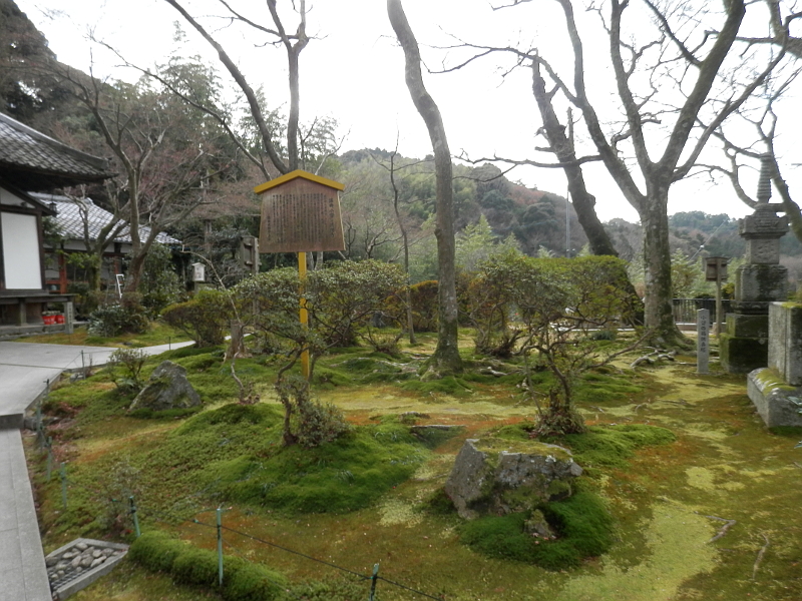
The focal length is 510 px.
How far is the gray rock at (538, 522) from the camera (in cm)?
339.3
